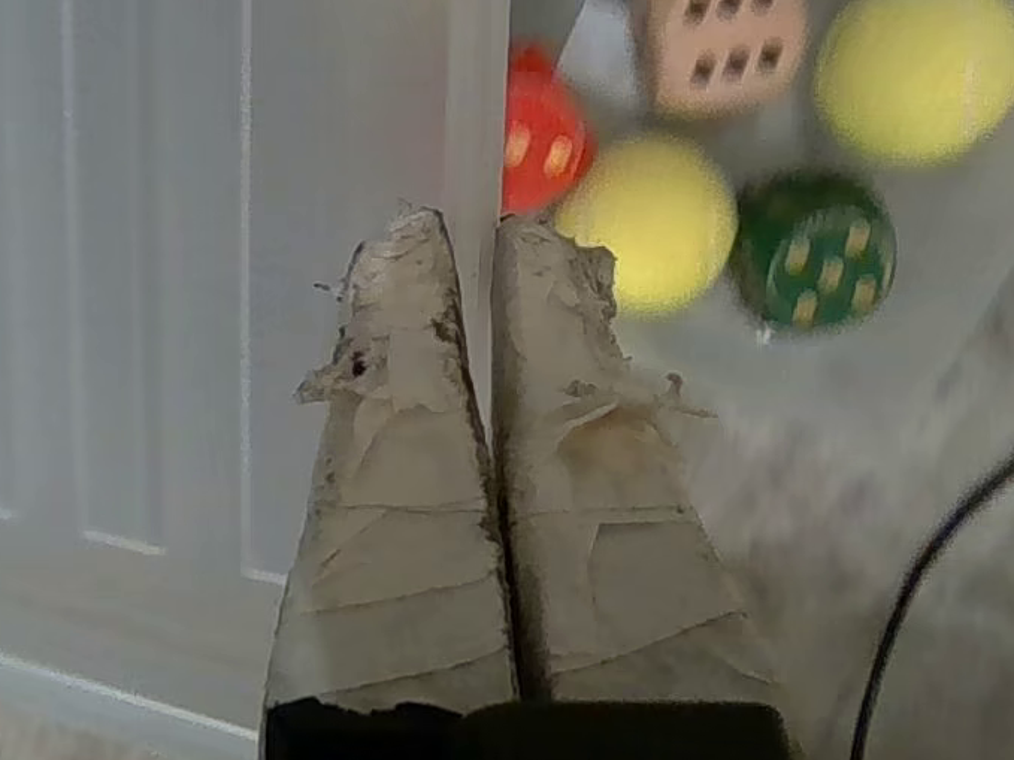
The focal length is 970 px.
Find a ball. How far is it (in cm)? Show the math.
Location: (660, 217)
Opposite edges: (600, 152), (709, 287)
Size in pixels = sqrt((709 - 600)**2 + (287 - 152)**2) = 174 px
Real size ~ 6.4 cm
Distance = focal length * real size / size in pixels = 970 * 6.4 / 174 = 35.7 cm
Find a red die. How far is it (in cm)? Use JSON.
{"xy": [541, 133], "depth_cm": 34.1}
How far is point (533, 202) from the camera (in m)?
0.349
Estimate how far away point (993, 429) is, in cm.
44.2
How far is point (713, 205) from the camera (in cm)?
35.6
